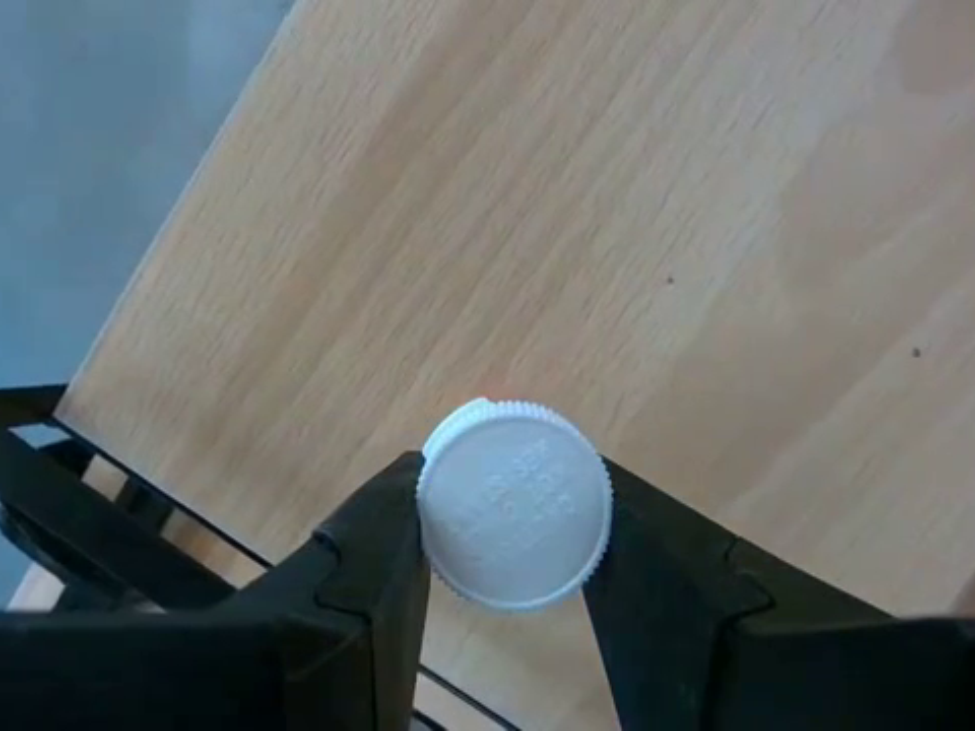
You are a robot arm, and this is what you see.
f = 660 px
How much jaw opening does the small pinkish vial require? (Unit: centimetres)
2.6
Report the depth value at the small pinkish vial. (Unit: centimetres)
8.7
